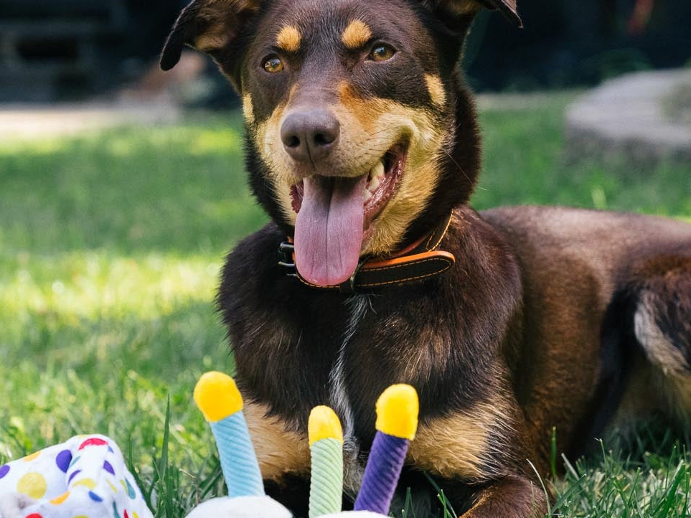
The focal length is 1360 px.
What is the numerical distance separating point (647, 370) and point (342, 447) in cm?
115

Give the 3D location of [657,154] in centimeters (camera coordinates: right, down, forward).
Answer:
(150, -50, 660)

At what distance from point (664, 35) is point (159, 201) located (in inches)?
211

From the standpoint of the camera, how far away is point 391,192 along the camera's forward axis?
2658 mm

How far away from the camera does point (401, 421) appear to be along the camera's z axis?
2121 mm

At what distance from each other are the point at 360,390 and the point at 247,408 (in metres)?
0.25

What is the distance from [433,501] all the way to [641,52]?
868 cm

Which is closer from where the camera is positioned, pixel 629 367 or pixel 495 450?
pixel 495 450

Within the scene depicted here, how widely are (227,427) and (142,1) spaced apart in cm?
1266

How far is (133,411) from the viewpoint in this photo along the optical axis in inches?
135

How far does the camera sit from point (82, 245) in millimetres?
5955

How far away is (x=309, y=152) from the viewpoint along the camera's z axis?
246 cm

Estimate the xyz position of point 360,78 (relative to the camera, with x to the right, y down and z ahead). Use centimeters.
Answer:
(3, -35, 266)

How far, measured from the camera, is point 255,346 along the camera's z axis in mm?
2756

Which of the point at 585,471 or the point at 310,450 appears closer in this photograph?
the point at 310,450

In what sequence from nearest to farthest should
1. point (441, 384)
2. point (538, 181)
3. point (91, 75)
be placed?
point (441, 384) → point (538, 181) → point (91, 75)

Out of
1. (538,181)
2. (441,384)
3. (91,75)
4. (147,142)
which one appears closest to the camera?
(441,384)

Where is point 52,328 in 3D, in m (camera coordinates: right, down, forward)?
(-0.96, 0.23, 4.45)

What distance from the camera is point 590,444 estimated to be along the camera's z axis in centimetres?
323

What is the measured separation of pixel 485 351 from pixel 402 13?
0.72 m

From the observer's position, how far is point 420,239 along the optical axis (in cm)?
279

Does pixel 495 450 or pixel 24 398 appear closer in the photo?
pixel 495 450

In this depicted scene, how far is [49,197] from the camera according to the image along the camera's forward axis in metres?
7.41
